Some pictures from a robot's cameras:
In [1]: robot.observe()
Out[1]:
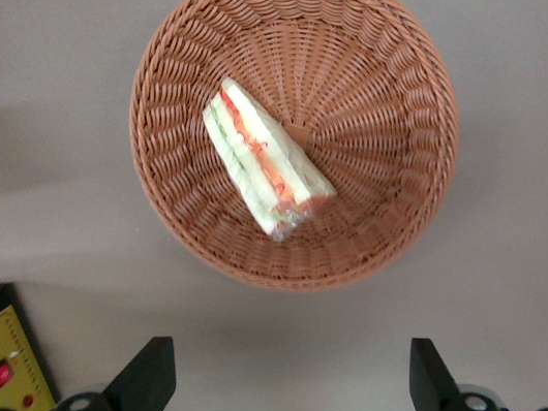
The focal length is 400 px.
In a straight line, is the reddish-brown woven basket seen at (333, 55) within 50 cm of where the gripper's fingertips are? yes
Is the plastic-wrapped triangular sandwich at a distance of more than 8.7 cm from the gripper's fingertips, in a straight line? yes
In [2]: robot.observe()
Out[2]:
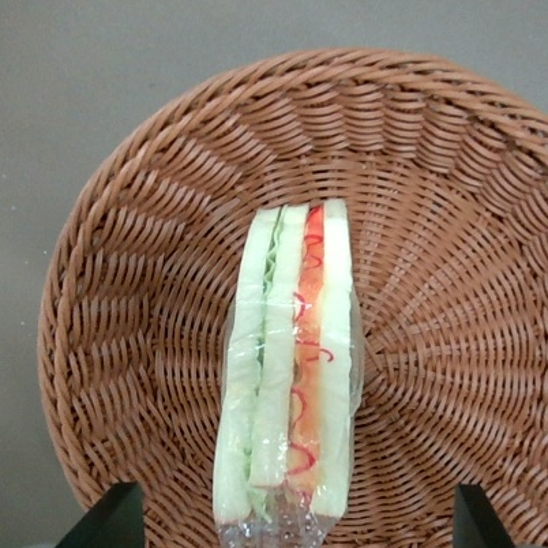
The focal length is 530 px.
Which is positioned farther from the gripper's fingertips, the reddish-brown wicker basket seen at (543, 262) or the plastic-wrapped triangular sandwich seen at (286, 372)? the reddish-brown wicker basket
